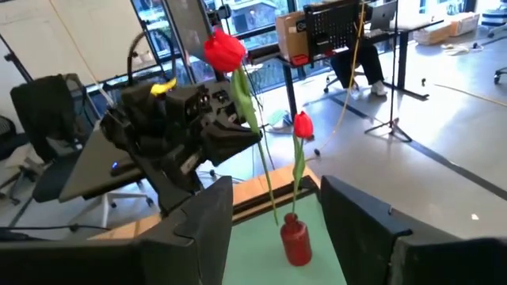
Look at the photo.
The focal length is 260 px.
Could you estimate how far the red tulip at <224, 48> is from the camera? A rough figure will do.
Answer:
It's roughly 280 millimeters from the lens.
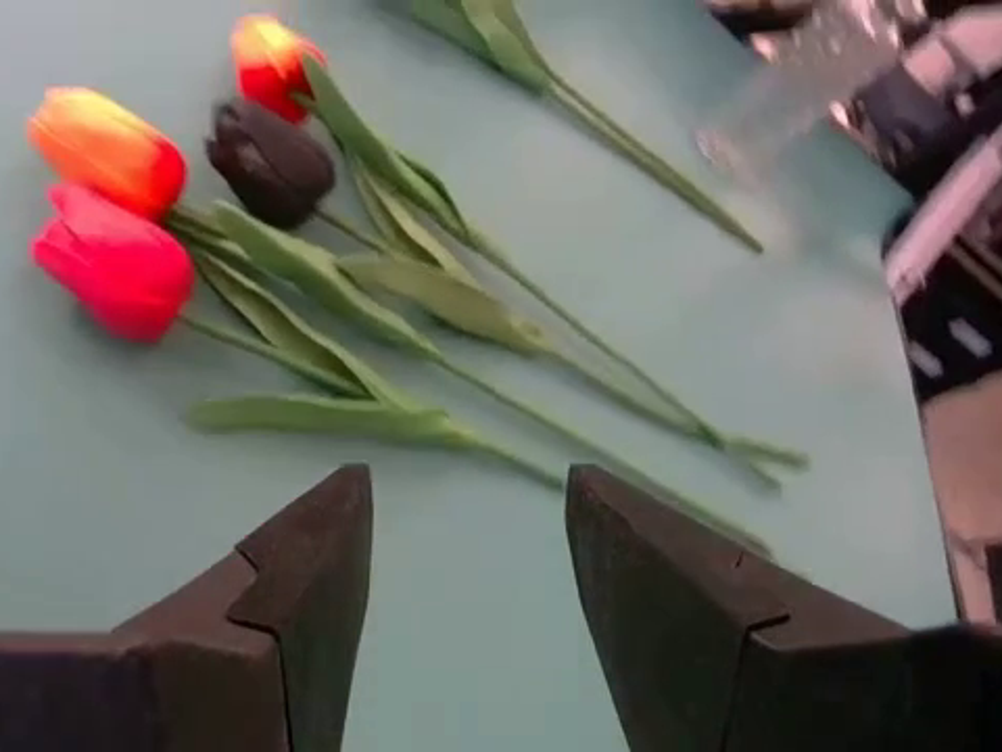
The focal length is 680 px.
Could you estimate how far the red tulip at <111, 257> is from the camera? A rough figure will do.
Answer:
It's roughly 185 millimeters from the lens.
